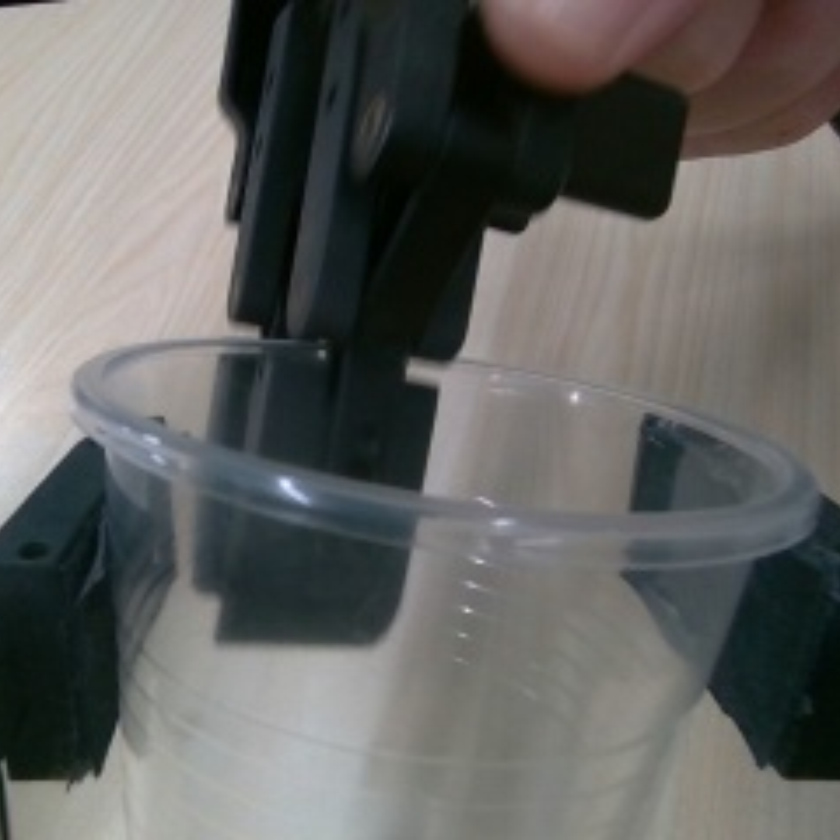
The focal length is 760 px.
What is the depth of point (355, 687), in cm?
6.2
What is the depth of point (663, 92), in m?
0.10
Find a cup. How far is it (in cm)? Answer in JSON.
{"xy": [425, 628], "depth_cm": 6.0}
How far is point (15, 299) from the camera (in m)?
0.29
